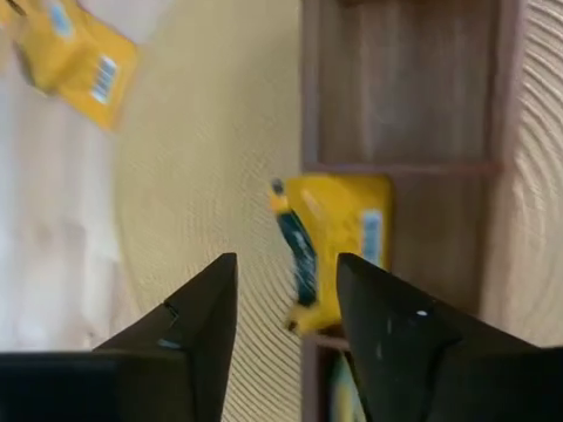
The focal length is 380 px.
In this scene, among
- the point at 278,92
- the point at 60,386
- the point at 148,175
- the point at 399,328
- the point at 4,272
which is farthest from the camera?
the point at 4,272

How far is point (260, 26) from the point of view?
215mm

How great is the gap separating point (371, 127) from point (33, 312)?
1.125 ft

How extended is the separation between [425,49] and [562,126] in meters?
0.066

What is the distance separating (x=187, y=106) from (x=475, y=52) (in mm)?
162

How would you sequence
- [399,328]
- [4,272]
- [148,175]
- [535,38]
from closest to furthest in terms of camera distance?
[399,328], [535,38], [148,175], [4,272]

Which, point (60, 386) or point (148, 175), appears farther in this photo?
point (148, 175)

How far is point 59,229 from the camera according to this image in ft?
1.021

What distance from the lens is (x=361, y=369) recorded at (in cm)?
9.0

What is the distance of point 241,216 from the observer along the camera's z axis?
0.236m

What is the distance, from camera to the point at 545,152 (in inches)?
6.76

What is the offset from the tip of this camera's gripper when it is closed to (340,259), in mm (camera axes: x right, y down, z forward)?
(12, -5, -4)

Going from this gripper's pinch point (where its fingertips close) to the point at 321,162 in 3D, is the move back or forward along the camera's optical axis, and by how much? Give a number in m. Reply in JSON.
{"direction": "forward", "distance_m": 0.053}

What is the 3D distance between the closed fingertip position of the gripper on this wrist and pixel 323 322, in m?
0.052

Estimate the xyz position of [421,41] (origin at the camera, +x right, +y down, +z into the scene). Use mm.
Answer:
(64, -78, 178)

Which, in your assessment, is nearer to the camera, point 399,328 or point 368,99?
point 399,328

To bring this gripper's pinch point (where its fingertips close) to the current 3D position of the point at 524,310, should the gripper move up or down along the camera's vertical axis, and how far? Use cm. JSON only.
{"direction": "down", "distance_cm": 2.8}

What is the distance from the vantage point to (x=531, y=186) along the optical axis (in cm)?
17.5

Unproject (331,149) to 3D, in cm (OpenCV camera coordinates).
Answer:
(2.2, -2.8, 17.3)

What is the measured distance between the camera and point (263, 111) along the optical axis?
221mm

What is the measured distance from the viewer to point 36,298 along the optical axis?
0.337 meters

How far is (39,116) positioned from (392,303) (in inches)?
13.09

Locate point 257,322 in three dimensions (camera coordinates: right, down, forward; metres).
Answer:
(-0.016, 0.071, 0.242)

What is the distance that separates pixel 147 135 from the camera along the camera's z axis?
0.258 meters

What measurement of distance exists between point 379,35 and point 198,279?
0.154 metres

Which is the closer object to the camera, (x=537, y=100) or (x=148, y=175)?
(x=537, y=100)
